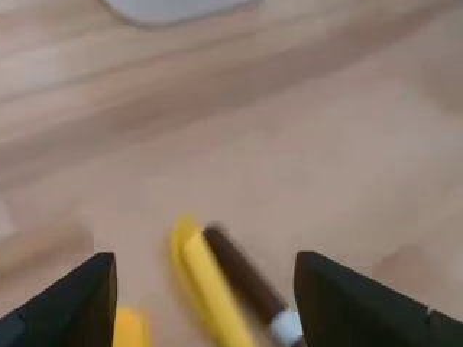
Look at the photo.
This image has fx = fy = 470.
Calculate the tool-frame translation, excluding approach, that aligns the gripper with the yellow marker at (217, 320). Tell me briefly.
0.4 in right and 2.1 in down in the gripper frame.
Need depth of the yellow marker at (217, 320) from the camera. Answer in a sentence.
It's about 7.2 in away.
